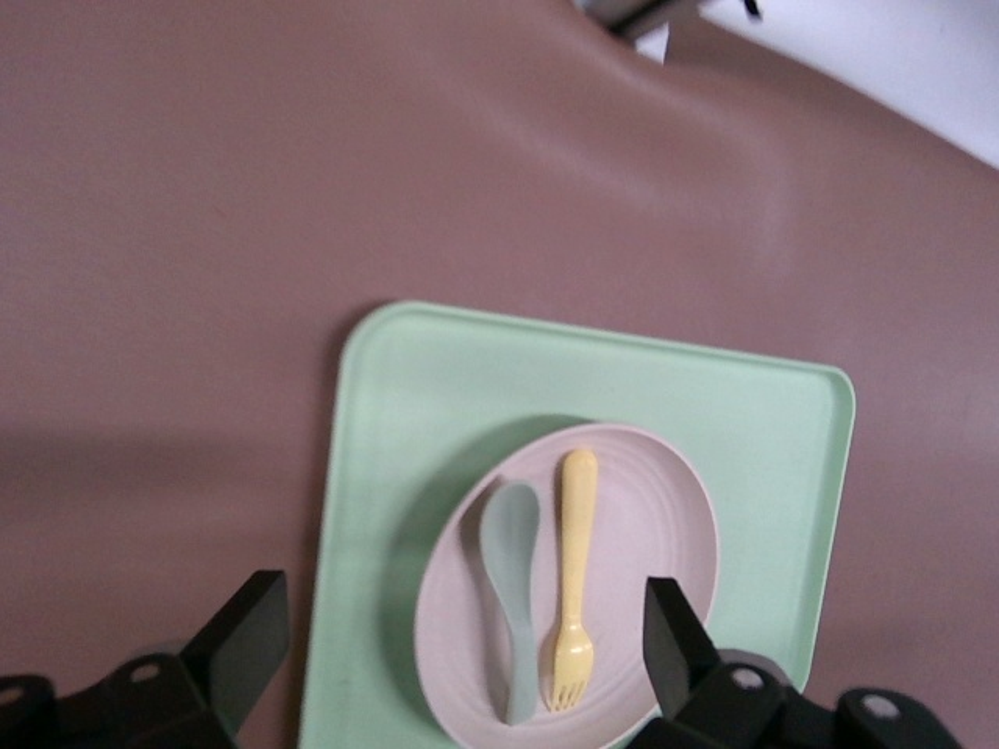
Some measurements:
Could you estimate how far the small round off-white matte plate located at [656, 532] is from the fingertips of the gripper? About 8.7 inches
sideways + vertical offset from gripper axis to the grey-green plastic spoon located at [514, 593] Right: 0.6 inches, down: 2.6 inches
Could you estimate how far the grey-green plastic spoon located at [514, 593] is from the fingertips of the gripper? About 6.7 inches
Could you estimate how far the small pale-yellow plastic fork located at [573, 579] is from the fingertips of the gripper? About 7.1 inches
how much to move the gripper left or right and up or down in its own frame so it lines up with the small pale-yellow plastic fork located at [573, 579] Right: 1.9 inches, down: 2.4 inches
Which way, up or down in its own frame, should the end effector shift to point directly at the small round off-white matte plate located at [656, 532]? Down
